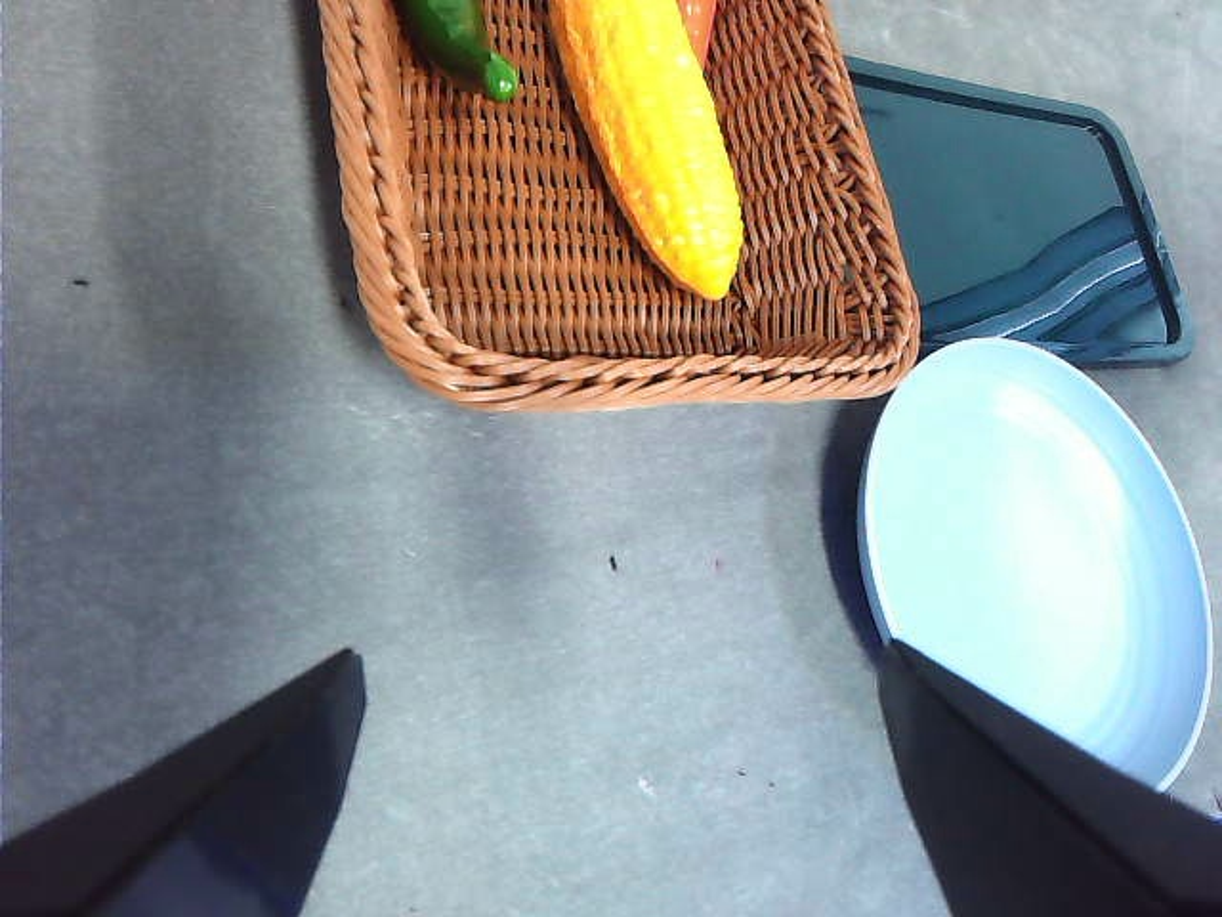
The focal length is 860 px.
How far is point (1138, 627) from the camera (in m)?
0.415
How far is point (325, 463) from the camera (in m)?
0.274
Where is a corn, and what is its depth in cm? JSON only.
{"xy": [650, 125], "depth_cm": 30.6}
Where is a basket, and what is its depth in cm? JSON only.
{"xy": [575, 287], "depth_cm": 32.1}
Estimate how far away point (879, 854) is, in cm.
32.0
